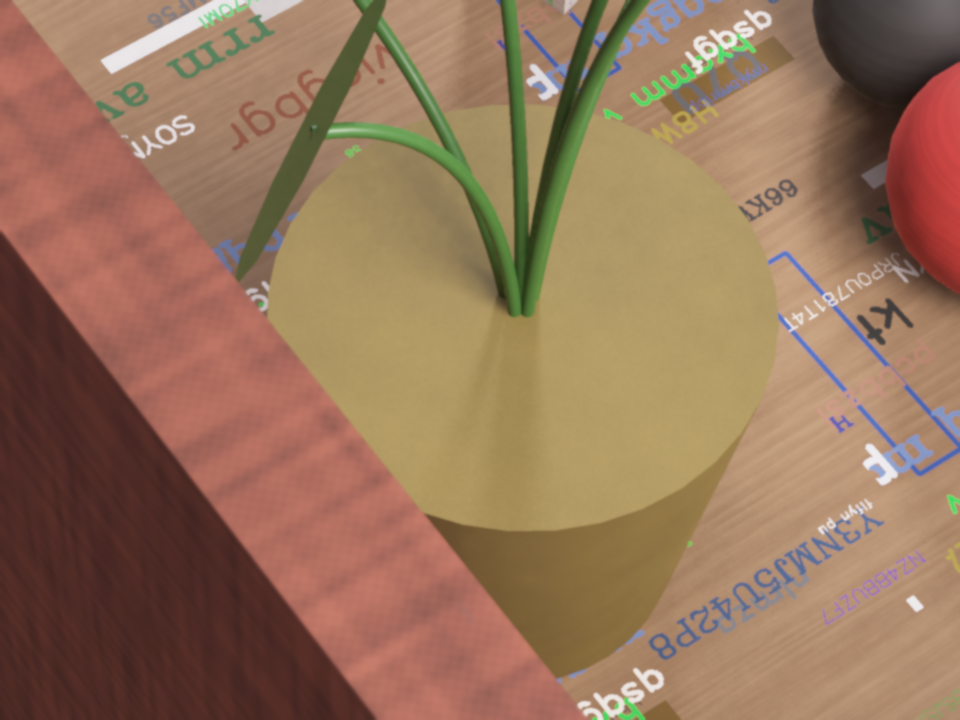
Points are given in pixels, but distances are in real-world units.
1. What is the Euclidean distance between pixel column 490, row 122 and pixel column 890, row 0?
approximately 17.0 centimetres
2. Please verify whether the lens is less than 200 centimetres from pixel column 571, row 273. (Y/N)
Y
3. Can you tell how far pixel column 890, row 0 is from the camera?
approximately 114.3 centimetres
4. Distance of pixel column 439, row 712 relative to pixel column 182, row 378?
approximately 5.5 centimetres
